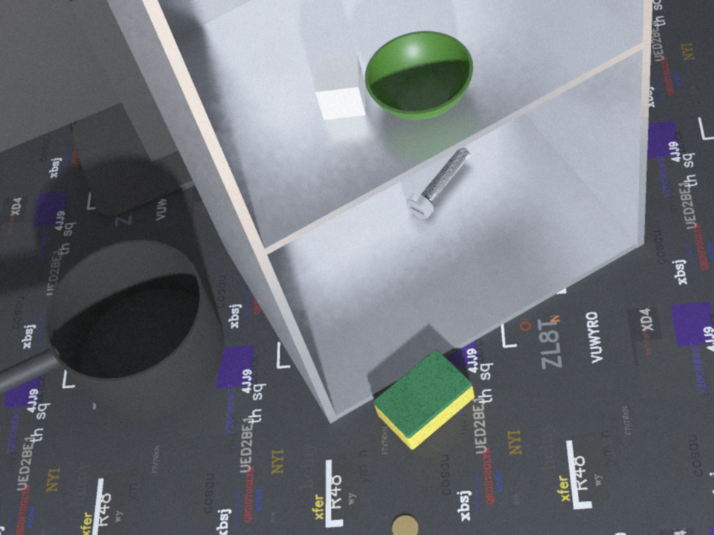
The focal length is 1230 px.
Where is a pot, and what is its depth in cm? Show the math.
Position in the image: (130, 331)
Opposite edges: (46, 311), (223, 346)
Size in pixels = √((223 - 46)² + (346 - 311)²) = 180 px
True size ≈ 18.9 cm
Distance = focal length × true size / size in pixels = 1230 × 18.9 / 180 = 129.2 cm
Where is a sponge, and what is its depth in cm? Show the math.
Position in the image: (424, 399)
Opposite edges: (390, 427), (458, 370)
Size in pixels = √((458 - 390)² + (427 - 370)²) = 89 px
True size ≈ 9.0 cm
Distance = focal length × true size / size in pixels = 1230 × 9.0 / 89 = 124.4 cm
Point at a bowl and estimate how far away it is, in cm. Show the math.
Position in the image: (419, 74)
Opposite edges: (373, 98), (468, 51)
Size in pixels = √((468 - 373)² + (98 - 51)²) = 106 px
True size ≈ 9.0 cm
Distance = focal length × true size / size in pixels = 1230 × 9.0 / 106 = 104.4 cm
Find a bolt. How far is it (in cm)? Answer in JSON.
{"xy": [436, 185], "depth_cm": 136.7}
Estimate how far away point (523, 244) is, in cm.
133.1
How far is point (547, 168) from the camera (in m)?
1.38
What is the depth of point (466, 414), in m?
1.24
